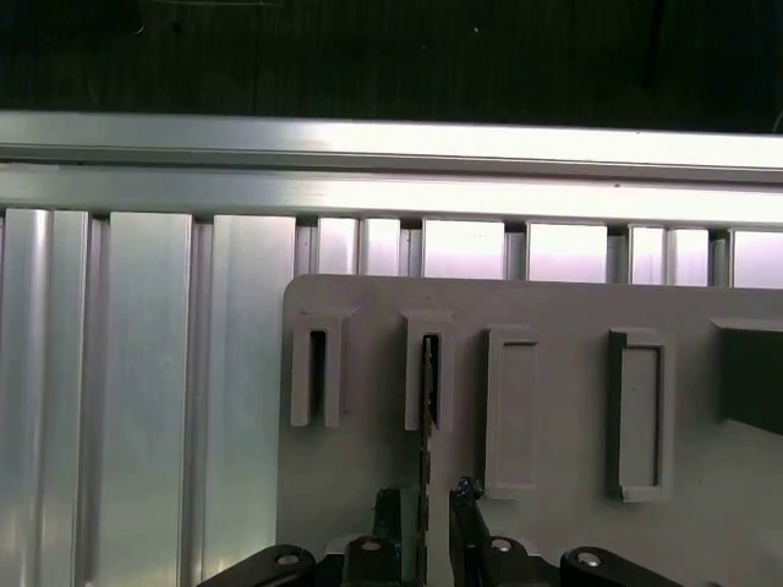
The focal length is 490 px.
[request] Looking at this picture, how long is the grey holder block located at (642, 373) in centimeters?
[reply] 5.9
